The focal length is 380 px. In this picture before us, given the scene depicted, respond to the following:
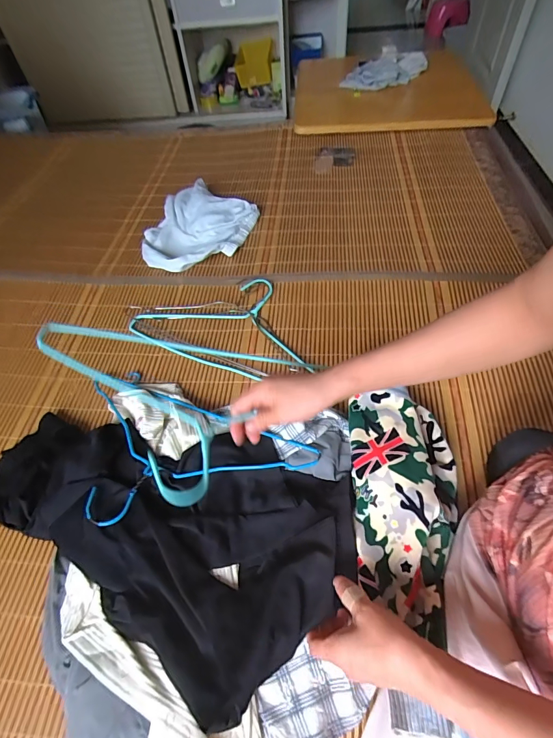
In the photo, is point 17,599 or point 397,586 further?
point 17,599

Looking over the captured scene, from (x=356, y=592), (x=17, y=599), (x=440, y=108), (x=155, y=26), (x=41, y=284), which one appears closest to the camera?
(x=356, y=592)

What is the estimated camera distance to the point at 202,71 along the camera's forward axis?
1.910 metres

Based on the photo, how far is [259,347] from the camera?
2.148 ft

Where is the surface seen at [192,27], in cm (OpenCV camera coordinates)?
(-37.3, -152.6, 167.7)

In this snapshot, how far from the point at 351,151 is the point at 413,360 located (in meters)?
0.859

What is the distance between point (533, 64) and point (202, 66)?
150.8 cm

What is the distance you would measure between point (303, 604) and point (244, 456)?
18.6 cm

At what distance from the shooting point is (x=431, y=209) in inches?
33.05

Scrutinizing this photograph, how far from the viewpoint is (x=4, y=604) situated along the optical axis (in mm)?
453

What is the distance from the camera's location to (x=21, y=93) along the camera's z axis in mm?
1221

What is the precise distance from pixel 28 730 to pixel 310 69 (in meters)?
1.628

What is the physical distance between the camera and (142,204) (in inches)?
36.04

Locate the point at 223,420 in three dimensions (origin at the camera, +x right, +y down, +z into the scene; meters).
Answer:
(-0.078, 0.076, 0.554)

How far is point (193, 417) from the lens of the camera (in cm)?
54.4

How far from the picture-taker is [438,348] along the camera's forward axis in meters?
0.373

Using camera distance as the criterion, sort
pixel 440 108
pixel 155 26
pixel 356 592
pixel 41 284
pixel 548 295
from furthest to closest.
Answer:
1. pixel 155 26
2. pixel 440 108
3. pixel 41 284
4. pixel 356 592
5. pixel 548 295

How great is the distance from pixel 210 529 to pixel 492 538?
31.2 cm

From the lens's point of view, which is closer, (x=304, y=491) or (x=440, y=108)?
(x=304, y=491)

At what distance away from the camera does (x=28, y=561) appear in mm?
483

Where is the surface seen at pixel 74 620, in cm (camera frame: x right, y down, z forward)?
(-23.0, 28.7, 42.8)

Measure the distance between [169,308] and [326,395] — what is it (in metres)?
0.421

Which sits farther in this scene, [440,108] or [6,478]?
[440,108]
